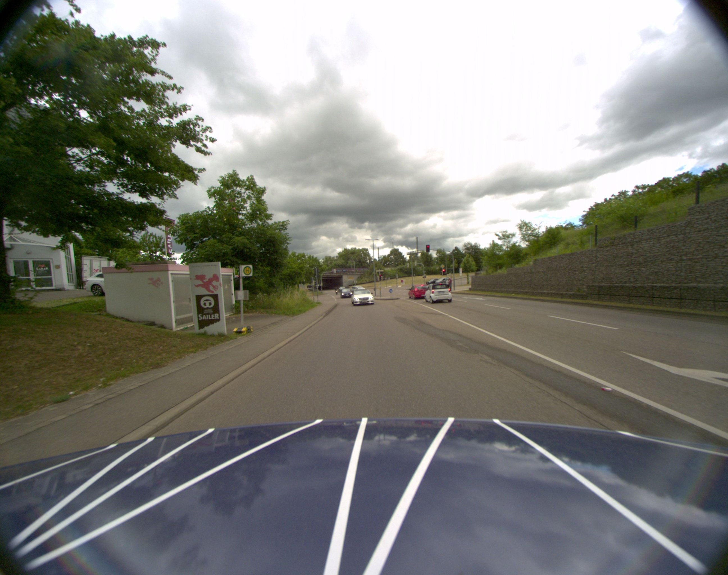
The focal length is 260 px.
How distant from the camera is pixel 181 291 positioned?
35.1ft

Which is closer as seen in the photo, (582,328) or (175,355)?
(175,355)

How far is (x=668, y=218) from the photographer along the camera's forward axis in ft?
37.8

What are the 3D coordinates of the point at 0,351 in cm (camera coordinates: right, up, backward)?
(-649, -109, -454)

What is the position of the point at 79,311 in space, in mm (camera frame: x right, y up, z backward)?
(-10875, -800, -9716)

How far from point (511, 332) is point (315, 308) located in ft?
50.2

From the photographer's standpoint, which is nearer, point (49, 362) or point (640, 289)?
point (49, 362)

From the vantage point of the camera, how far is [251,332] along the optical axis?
980cm

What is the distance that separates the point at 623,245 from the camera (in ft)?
40.1

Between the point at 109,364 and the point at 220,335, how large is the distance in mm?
3123

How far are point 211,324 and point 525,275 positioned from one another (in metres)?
22.1

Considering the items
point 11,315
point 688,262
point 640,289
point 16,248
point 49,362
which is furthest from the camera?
point 16,248

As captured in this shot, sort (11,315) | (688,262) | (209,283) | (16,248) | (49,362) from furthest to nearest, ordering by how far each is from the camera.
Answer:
1. (16,248)
2. (688,262)
3. (209,283)
4. (11,315)
5. (49,362)

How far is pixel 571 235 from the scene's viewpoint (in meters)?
24.3

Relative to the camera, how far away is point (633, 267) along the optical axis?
457 inches

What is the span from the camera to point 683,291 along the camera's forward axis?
366 inches

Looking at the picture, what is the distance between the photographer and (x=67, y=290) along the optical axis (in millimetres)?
20236

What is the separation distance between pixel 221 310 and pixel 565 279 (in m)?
18.9

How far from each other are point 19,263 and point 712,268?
1660 inches

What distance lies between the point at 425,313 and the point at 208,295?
35.4ft

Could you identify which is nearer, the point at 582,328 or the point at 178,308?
the point at 582,328

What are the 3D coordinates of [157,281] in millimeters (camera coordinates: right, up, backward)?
(-8066, 338, -9898)

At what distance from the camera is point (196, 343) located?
7611 millimetres
